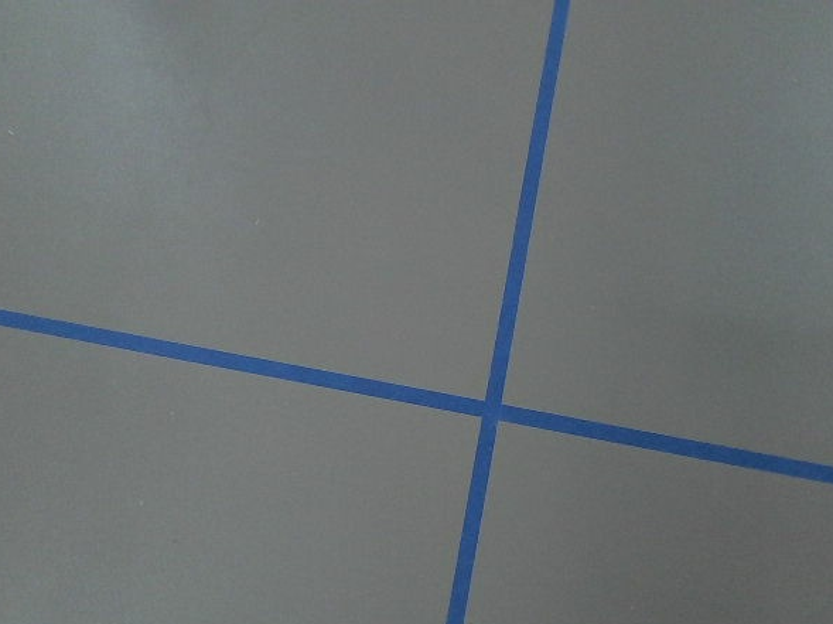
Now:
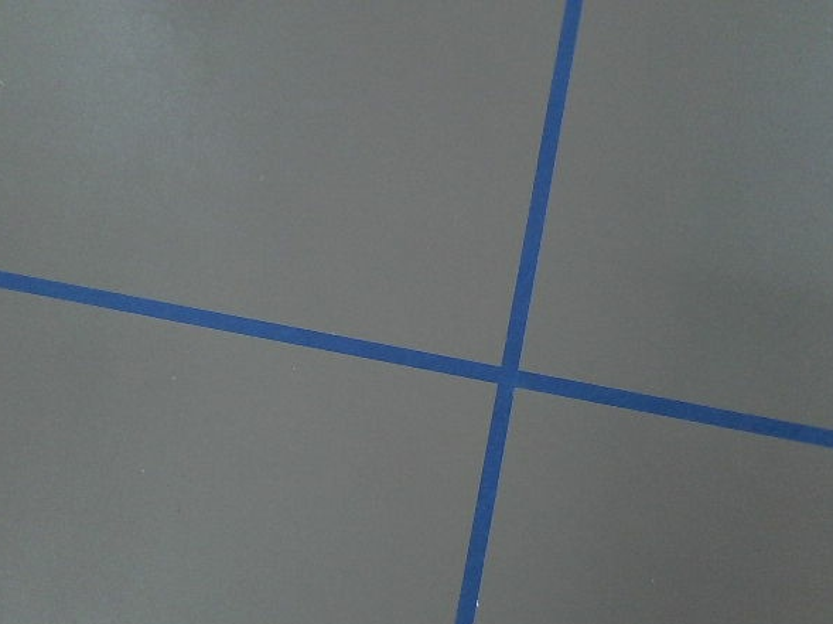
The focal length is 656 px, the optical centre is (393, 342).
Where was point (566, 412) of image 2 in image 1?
[547, 444]
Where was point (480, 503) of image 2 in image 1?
[465, 532]
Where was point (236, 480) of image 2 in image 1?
[231, 511]
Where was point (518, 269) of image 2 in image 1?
[500, 308]
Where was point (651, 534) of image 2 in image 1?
[629, 562]
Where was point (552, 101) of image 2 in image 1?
[531, 149]
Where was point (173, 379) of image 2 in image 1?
[171, 414]
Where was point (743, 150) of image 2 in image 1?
[712, 195]
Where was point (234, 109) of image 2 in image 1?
[231, 157]
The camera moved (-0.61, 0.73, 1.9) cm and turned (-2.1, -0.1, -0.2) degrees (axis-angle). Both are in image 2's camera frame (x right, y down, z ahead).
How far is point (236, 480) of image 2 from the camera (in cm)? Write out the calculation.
Match in image 1: (231, 511)
Lens distortion: small
Without the rotation = (231, 511) rotated by (2.1, 0.1, 0.2) degrees = (233, 485)
Shift in y = 485 − 480 = 5 px, too small to triangulate
Estimated depth ≈ 38.1 cm
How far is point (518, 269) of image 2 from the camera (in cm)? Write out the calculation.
Match in image 1: (500, 308)
Lens distortion: small
Without the rotation = (500, 308) rotated by (2.1, 0.1, 0.2) degrees = (502, 284)
Shift in x = 502 − 518 = -16 px
Pixels from centre = 502 − 393 = 109 px
Depth = (focal length × move right − pixels from centre × move ahead) / shift = (656 × (-0.61) − 109 × 1.9) / (-16) = (-400.16 − 207.1) / (-16) = -607.26 / (-16) = 38.0 cm
